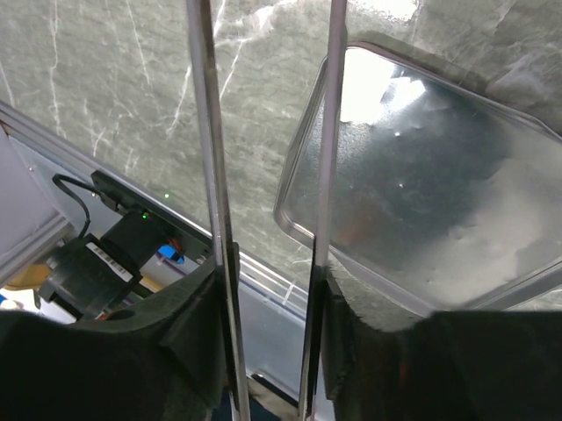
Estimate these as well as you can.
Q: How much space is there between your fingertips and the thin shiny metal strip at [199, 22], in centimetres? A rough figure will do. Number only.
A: 9
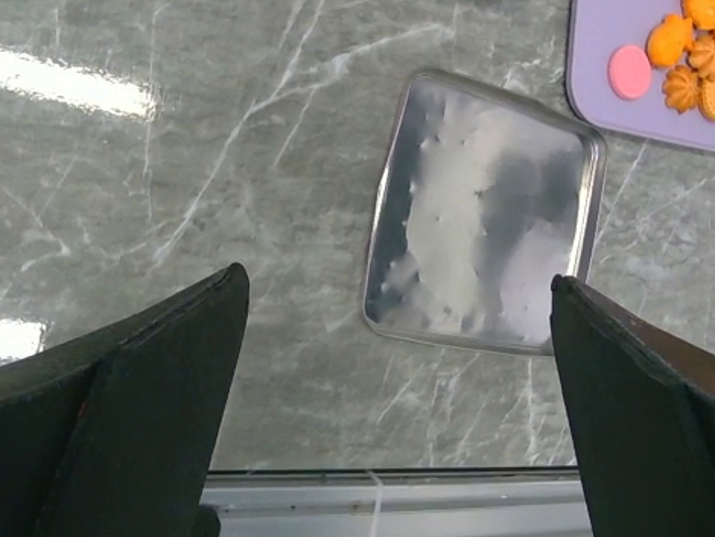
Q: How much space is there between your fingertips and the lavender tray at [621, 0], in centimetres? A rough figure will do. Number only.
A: 43
